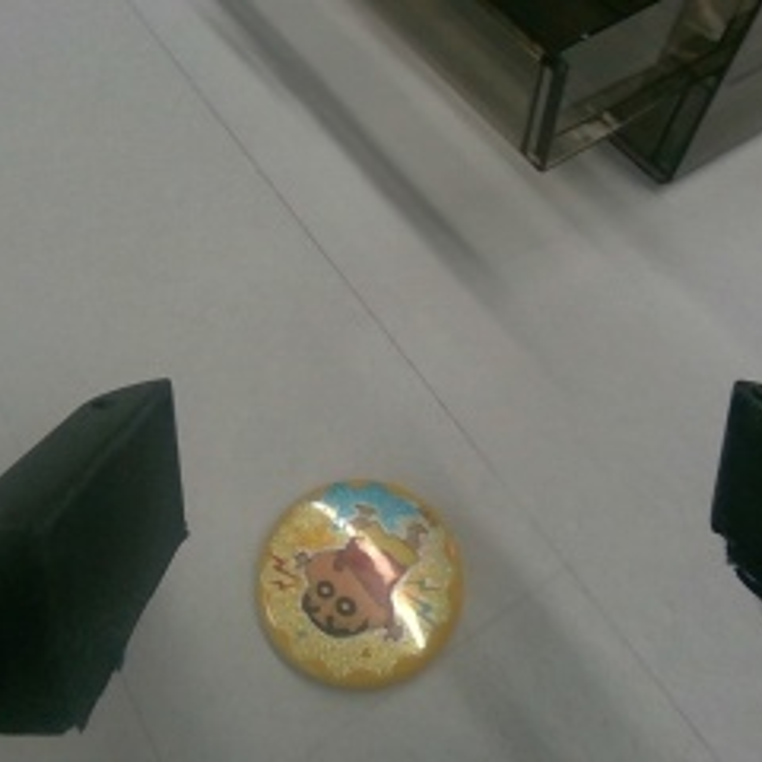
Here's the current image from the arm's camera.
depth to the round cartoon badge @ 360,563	0.148 metres
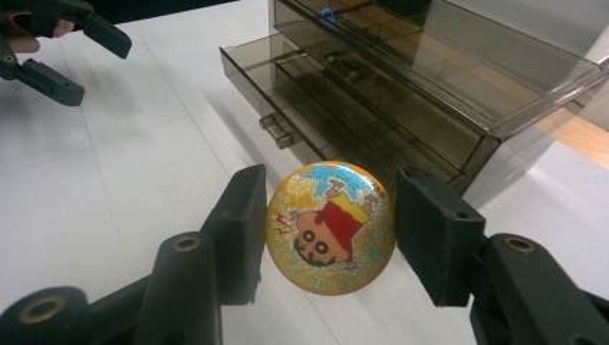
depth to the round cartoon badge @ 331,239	0.084 metres
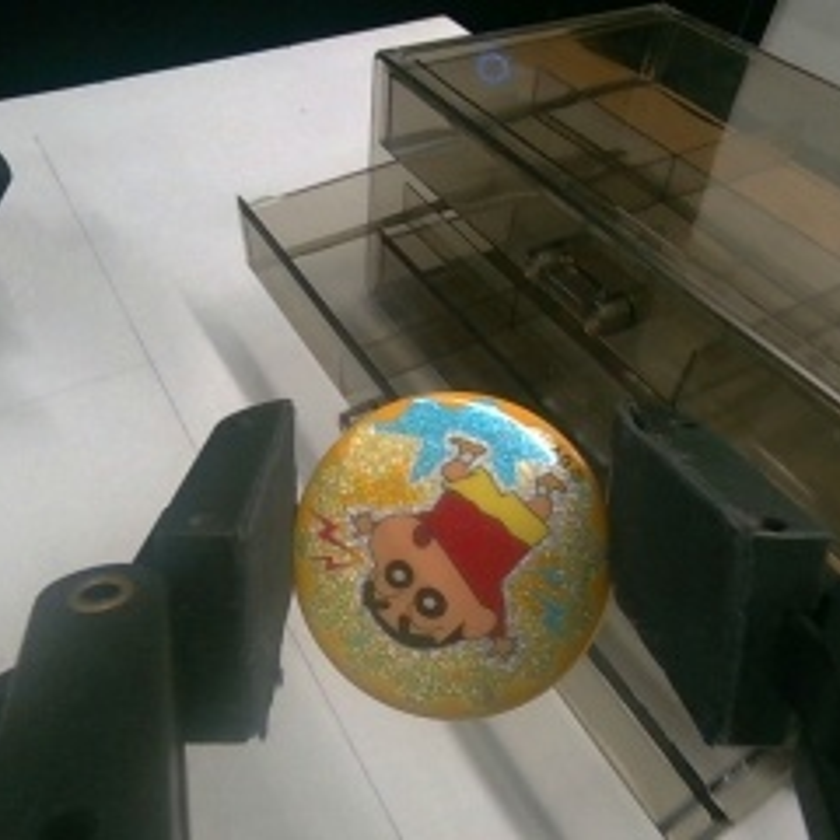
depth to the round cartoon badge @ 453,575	0.084 metres
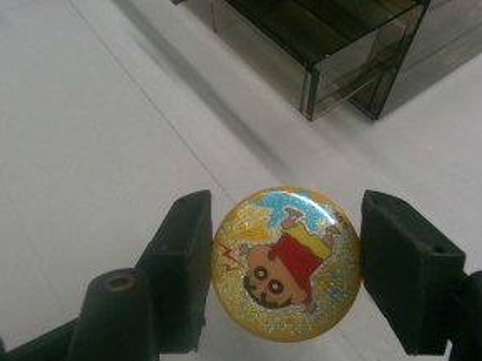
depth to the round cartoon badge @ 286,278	0.084 metres
